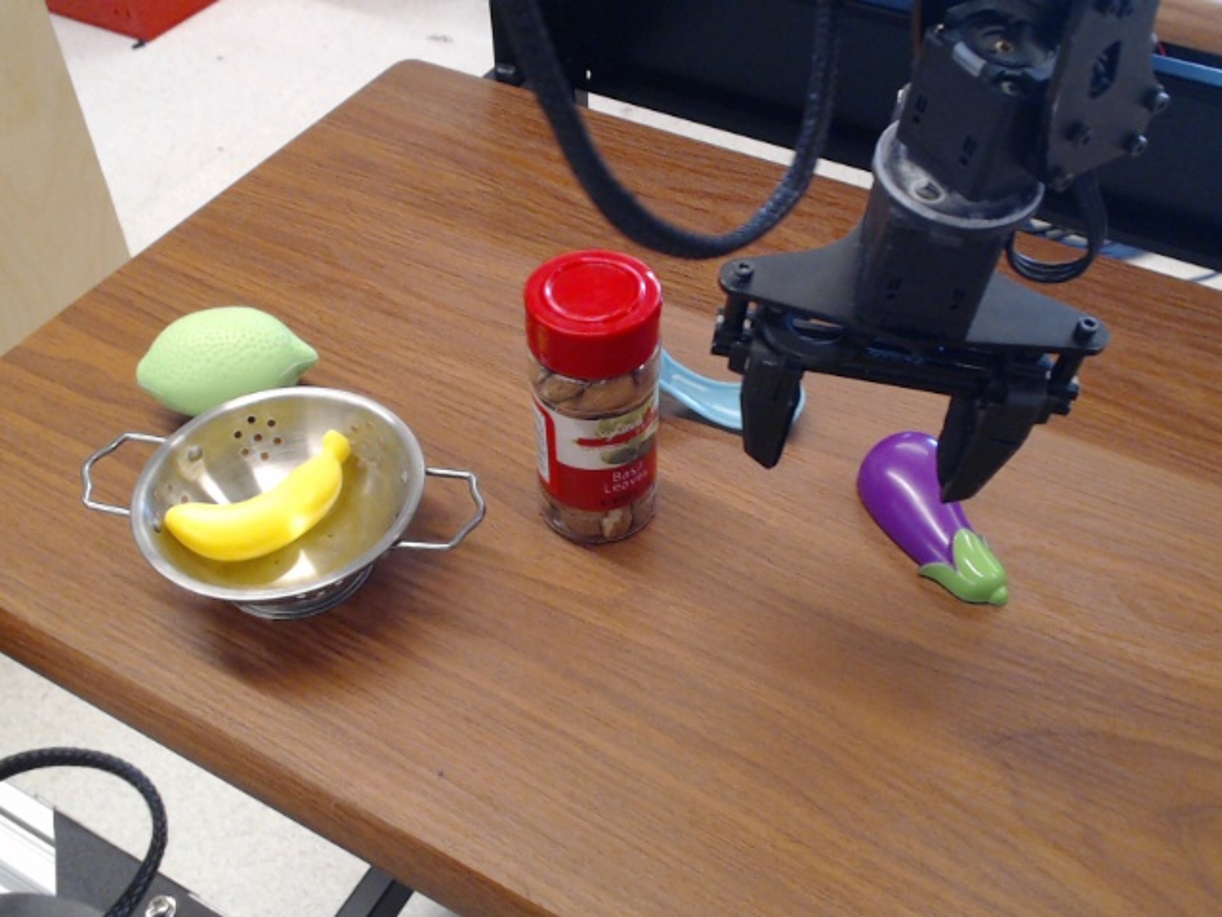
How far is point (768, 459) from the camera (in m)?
0.351
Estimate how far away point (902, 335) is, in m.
0.301
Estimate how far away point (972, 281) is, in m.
0.284
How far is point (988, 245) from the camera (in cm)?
27.5
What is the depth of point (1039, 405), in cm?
31.1
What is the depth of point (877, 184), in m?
0.272
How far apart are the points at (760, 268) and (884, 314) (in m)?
0.037
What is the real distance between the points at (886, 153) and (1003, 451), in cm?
9.9
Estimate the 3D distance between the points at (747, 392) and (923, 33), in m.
0.107
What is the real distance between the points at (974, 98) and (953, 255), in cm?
4.4
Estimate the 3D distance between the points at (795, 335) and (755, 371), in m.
0.017
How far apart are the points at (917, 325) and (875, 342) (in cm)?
2.5
